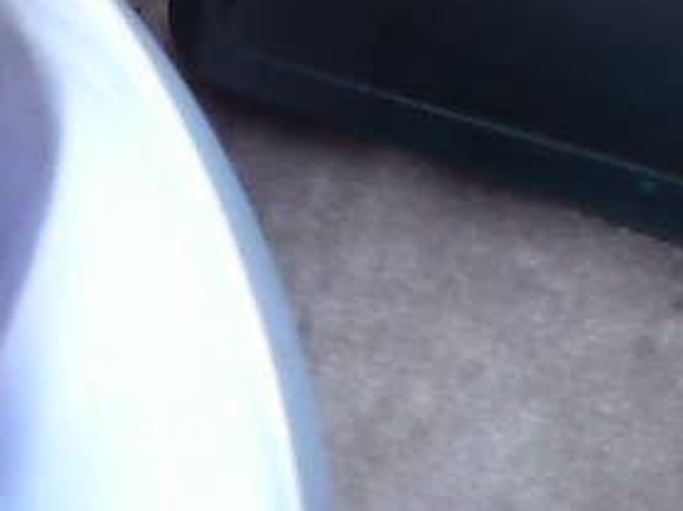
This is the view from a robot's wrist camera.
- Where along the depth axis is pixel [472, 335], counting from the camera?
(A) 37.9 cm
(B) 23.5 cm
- B
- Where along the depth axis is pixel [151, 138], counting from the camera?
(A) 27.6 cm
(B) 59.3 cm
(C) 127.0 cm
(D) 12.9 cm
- D
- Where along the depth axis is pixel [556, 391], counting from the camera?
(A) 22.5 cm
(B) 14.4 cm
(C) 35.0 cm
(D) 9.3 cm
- A
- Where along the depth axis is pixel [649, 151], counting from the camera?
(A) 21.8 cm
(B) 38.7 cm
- A
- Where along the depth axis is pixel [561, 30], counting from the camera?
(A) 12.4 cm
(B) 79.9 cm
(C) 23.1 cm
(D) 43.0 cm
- C
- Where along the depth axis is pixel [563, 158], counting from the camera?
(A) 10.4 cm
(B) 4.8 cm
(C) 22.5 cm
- C
